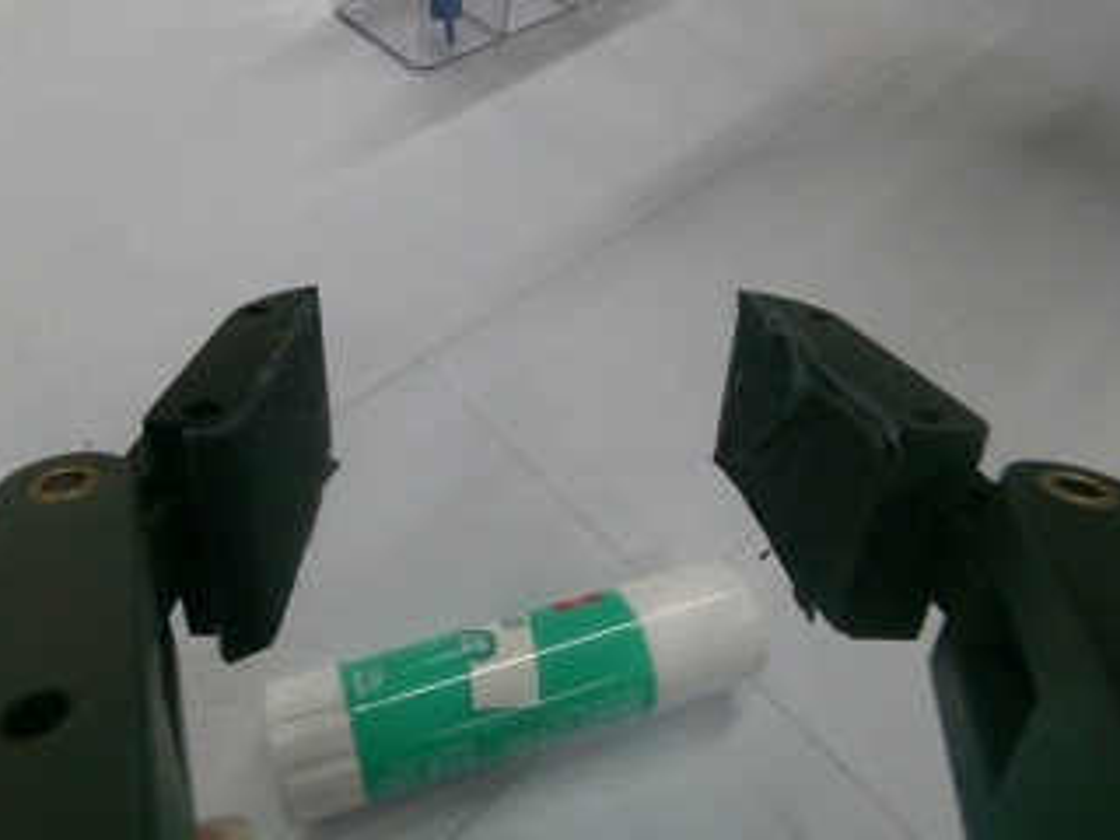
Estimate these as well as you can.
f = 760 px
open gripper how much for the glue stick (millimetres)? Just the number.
23
